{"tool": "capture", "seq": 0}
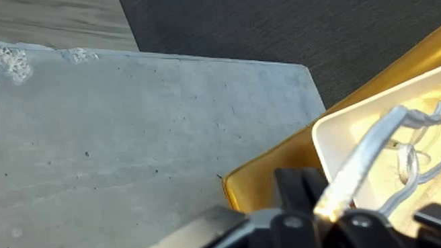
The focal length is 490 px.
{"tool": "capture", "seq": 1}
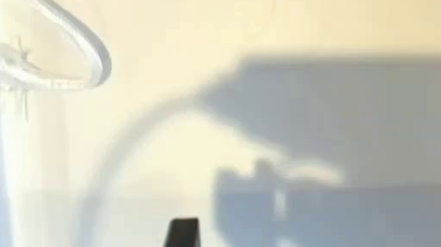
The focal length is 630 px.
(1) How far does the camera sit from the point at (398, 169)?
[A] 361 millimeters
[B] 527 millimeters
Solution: A
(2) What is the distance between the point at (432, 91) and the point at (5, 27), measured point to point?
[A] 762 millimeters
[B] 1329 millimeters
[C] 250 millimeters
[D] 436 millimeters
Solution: C
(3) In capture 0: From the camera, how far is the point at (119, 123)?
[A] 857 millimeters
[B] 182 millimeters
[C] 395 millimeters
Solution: A
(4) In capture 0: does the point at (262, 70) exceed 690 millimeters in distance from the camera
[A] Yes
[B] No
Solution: A
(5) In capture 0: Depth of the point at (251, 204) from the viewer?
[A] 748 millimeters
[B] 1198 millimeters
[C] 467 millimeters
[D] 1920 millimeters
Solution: A
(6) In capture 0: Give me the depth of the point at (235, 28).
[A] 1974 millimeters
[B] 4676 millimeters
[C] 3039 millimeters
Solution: A
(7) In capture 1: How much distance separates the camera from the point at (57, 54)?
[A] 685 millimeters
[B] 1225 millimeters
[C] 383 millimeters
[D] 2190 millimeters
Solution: C
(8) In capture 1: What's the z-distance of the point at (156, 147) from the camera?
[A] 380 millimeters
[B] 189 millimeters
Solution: A
